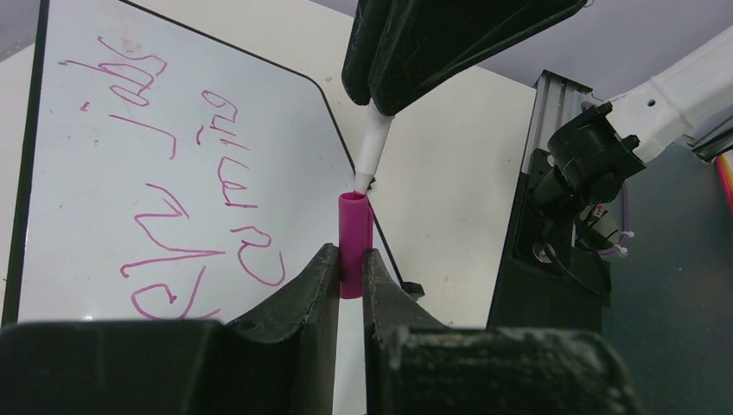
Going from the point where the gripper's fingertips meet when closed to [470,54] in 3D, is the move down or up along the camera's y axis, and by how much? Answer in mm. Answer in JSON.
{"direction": "up", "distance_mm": 70}

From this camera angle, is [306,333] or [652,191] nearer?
[306,333]

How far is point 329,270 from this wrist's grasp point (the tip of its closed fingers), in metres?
0.037

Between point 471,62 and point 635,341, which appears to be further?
point 635,341

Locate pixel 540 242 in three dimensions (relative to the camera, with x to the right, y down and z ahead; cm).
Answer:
(22.3, 3.8, 47.1)

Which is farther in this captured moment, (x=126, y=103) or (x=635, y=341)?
(x=635, y=341)

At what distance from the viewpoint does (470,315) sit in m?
0.410

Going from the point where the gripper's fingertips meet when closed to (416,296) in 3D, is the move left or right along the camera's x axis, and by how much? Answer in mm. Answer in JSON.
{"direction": "right", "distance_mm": 59}

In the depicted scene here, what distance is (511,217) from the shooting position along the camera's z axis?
0.495 metres

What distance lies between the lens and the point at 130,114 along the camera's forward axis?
290 mm

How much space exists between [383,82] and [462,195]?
0.403m

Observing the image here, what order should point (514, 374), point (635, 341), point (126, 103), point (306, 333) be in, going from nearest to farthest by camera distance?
1. point (514, 374)
2. point (306, 333)
3. point (126, 103)
4. point (635, 341)

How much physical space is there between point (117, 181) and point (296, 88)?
279mm

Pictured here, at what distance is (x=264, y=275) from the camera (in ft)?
0.930

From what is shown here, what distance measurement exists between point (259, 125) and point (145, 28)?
140 mm

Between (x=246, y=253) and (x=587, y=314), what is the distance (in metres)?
0.385

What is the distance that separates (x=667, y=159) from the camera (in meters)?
0.608

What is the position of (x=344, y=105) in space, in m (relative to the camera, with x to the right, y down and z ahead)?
(-0.029, -0.157, 0.550)

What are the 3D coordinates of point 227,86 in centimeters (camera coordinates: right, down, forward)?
(-14.3, -13.2, 38.9)

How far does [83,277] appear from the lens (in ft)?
0.675

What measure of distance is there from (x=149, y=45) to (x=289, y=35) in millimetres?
315

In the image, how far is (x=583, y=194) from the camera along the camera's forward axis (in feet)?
1.336

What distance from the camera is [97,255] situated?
217 mm

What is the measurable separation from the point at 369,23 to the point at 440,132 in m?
0.452

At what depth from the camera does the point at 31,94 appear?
248mm

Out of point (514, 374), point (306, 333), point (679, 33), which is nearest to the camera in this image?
point (514, 374)

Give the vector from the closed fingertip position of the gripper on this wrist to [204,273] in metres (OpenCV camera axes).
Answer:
(-0.104, 0.025, 0.104)
